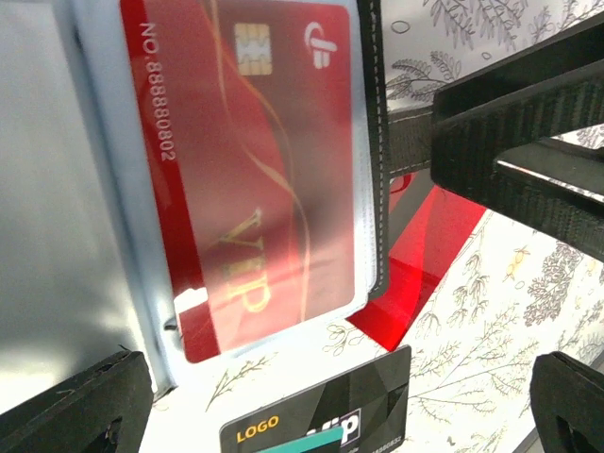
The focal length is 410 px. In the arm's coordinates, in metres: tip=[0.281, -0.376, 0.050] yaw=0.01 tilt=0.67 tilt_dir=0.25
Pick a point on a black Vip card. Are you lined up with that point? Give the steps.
Black Vip card: pixel (356, 401)
Where the gripper would land if it went straight down: (281, 324)
Offset right in the image ≈ 0.038 m
Offset up in the image ≈ -0.054 m
Image right, in the arm's axes = (cos(yaw), sin(yaw)) = (cos(0.01), sin(0.01)) = (1.000, 0.010)
Image up, in the arm's axes = (-sin(yaw), cos(yaw)) = (-0.010, 1.000)
Move = offset right × image right + offset up × image up = 0.038 × (1.000, 0.010) + (-0.054) × (-0.010, 1.000) = (0.039, -0.054) m
New position = tip + move = (0.281, -0.376) + (0.039, -0.054) = (0.320, -0.430) m
Distance to move = √(0.039² + (-0.054)²) = 0.067 m
Lined up (within 0.02 m)? 0.067 ≥ 0.02, so no
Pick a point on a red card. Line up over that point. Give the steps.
Red card: pixel (242, 70)
Where the gripper would land if it went straight down: (281, 324)
Offset right in the image ≈ -0.006 m
Offset up in the image ≈ 0.068 m
Image right, in the arm's axes = (cos(yaw), sin(yaw)) = (cos(0.01), sin(0.01)) = (1.000, 0.010)
Image up, in the arm's axes = (-sin(yaw), cos(yaw)) = (-0.010, 1.000)
Move = offset right × image right + offset up × image up = -0.006 × (1.000, 0.010) + 0.068 × (-0.010, 1.000) = (-0.007, 0.068) m
New position = tip + move = (0.281, -0.376) + (-0.007, 0.068) = (0.274, -0.308) m
Distance to move = √((-0.007)² + 0.068²) = 0.068 m
Lined up before moving (within 0.02 m)? 0.068 ≥ 0.02, so no
